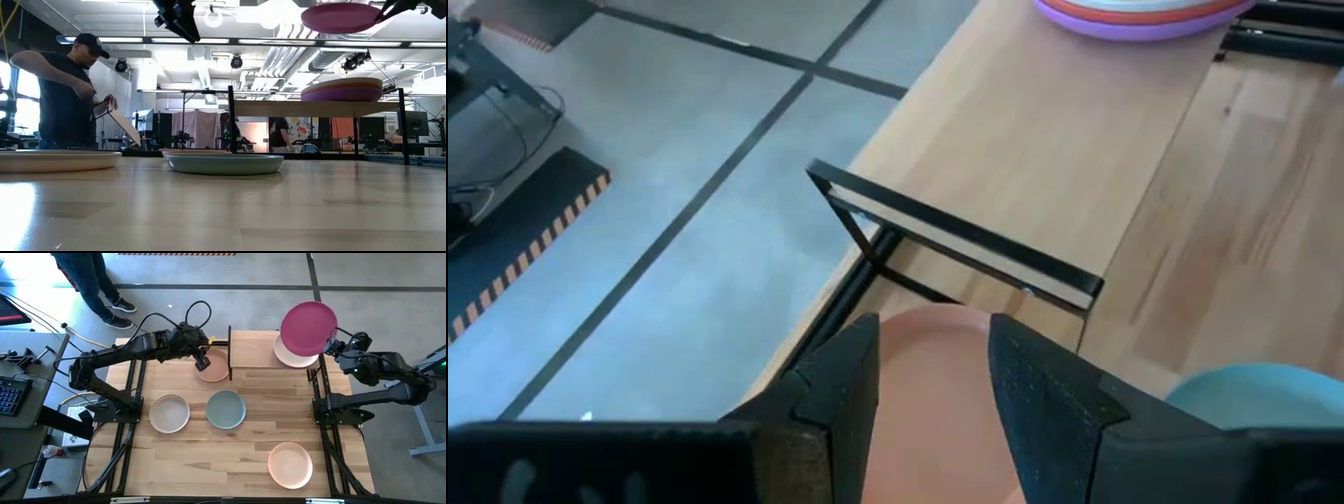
The distance from the fingertips to the peach plate at [930, 406] is 0.302 m.
